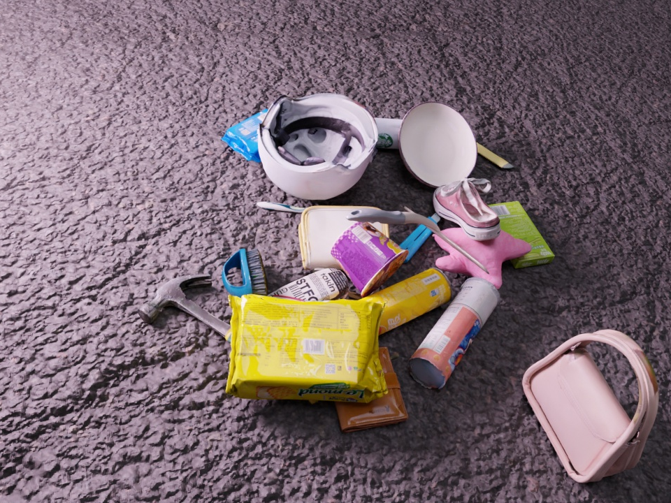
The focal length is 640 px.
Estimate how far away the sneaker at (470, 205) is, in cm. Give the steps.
Edge pixels: (436, 212), (495, 212)
Actual size across the line of sight ≈ 11.4 cm
Size in pixels = 495 − 436 = 59 px
Depth = focal length × actual size ÷ size in pixels = 640 × 11.4 ÷ 59 = 123.7 cm
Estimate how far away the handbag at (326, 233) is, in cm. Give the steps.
Edge pixels: (297, 233), (389, 233)
Actual size across the line of sight ≈ 16.9 cm
Size in pixels = 389 − 297 = 92 px
Depth = focal length × actual size ÷ size in pixels = 640 × 16.9 ÷ 92 = 117.6 cm
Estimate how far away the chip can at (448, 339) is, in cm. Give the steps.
Edge pixels: (486, 280), (420, 383)
Actual size across the line of sight ≈ 20.7 cm
Size in pixels = √((486 − 420)² + (383 − 280)²) = 122 px
Depth = focal length × actual size ÷ size in pixels = 640 × 20.7 ÷ 122 = 108.6 cm
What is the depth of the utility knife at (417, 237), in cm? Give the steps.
Edge pixels: (441, 218), (404, 260)
Actual size across the line of sight ≈ 10.8 cm
Size in pixels = √((441 − 404)² + (260 − 218)²) = 56 px
Depth = focal length × actual size ÷ size in pixels = 640 × 10.8 ÷ 56 = 123.4 cm
